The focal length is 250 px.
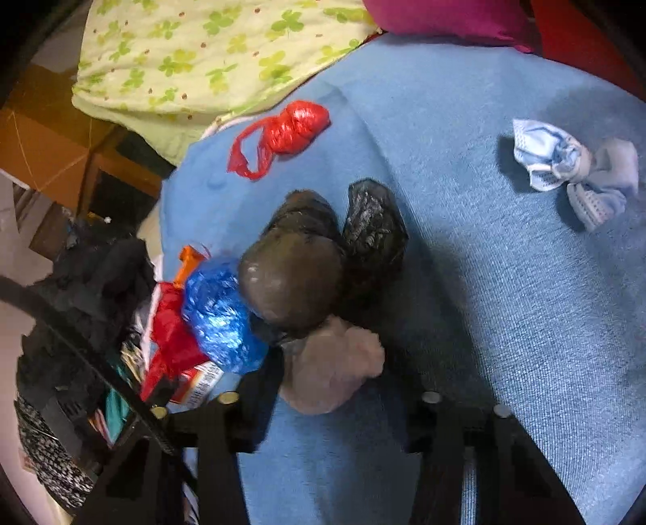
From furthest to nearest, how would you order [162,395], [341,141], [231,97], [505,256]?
[231,97] → [341,141] → [162,395] → [505,256]

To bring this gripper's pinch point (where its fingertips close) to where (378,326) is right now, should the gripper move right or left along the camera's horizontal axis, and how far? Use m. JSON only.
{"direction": "right", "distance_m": 0.026}

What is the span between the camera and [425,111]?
0.150 meters

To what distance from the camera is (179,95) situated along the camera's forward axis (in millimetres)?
485

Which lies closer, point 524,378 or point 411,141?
point 524,378

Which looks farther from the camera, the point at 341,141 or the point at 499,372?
the point at 341,141

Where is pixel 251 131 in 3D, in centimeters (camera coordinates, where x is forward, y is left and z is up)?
(23.3, 8.5, 17.2)

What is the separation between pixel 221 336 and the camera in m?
0.127

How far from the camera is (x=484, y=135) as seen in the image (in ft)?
0.372

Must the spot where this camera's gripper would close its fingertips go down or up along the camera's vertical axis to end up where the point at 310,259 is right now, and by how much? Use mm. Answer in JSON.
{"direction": "up", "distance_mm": 46}

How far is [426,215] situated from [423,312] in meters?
0.054

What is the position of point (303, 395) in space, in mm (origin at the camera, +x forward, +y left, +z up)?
(105, 11, -51)

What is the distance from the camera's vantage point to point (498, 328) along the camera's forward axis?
0.284 ft

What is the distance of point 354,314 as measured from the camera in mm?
137

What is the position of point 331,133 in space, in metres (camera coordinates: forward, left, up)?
(0.218, -0.005, 0.153)

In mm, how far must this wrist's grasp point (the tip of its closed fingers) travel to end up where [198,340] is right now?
81

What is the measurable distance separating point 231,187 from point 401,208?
1.066 ft

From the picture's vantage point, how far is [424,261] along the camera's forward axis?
119mm

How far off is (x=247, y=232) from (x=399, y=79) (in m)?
0.242

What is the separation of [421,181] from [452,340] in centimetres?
9.4

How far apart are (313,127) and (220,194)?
9.78 inches

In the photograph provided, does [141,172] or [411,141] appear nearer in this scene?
[411,141]

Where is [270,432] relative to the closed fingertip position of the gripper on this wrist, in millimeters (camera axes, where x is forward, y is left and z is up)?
(20, 41, -68)

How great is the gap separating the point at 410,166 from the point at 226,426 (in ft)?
0.551

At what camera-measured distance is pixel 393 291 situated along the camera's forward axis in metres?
0.126

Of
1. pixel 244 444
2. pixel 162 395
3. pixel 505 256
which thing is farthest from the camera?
pixel 162 395

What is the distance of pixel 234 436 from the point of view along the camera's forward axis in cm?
6.4
